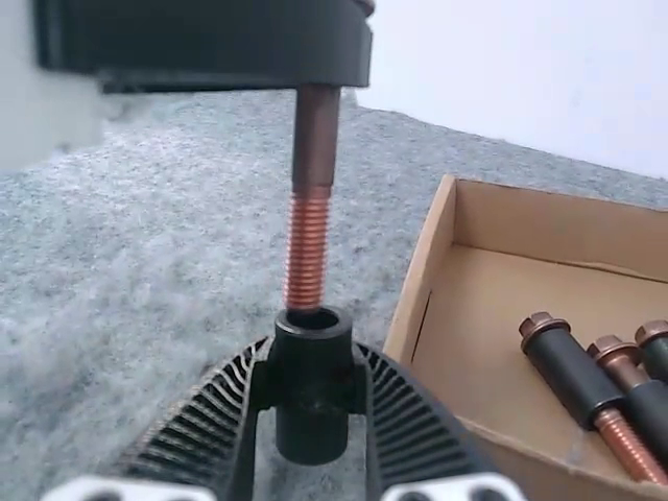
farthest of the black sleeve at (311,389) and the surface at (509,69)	The surface at (509,69)
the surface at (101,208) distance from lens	29.3 cm
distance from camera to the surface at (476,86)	42.9 cm
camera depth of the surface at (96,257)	24.9 cm
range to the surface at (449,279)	24.7 cm
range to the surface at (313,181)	10.3 cm
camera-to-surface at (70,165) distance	34.8 cm
